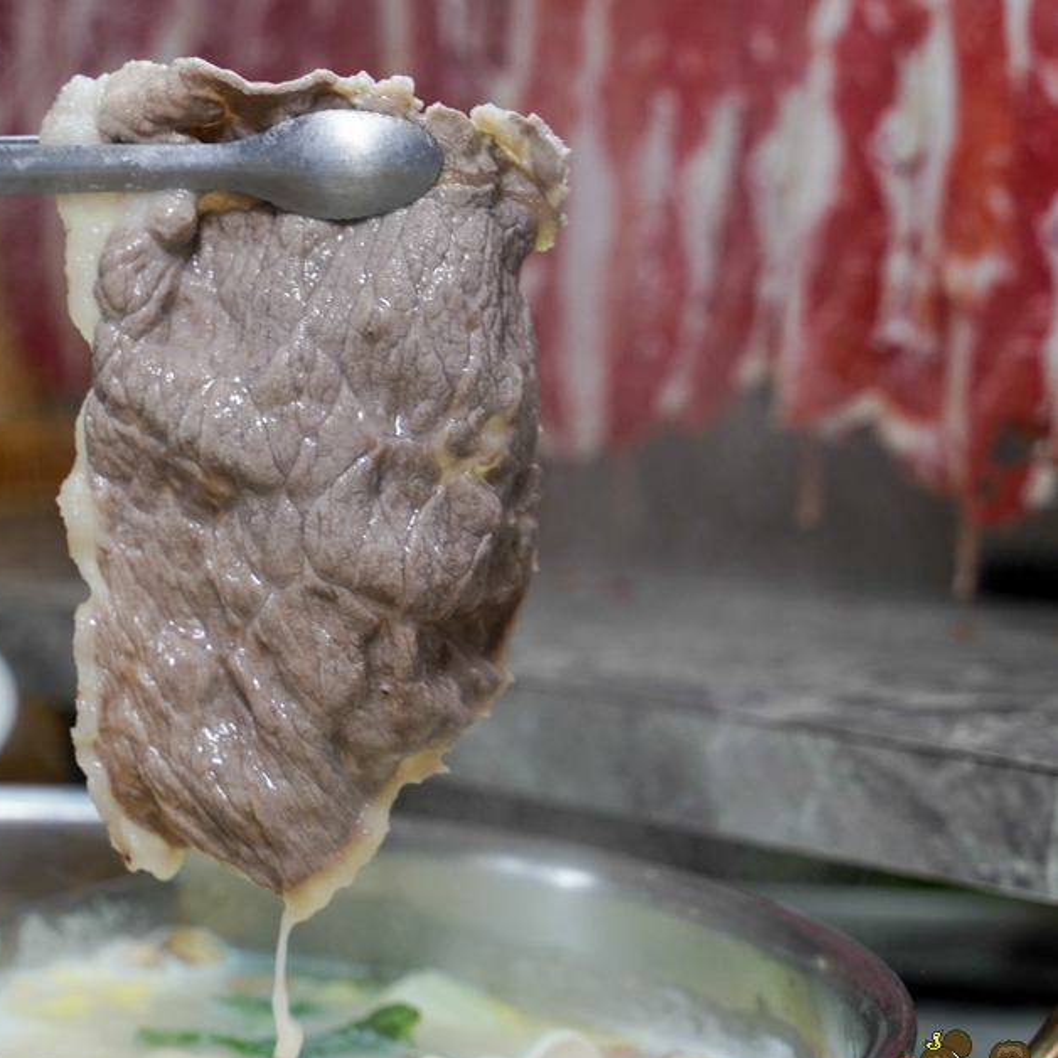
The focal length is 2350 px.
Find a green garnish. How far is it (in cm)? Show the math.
Position in the image: (314, 1048)
Opposite edges: (145, 1045), (415, 1028)
Apparent size = √((415 - 145)² + (1045 - 1028)²) = 271 px
Actual size ≈ 5.1 cm
Distance = focal length · actual size / apparent size = 2350 · 5.1 / 271 = 44.2 cm
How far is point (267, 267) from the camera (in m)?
0.388
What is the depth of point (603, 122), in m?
0.685
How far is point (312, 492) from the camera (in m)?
0.382
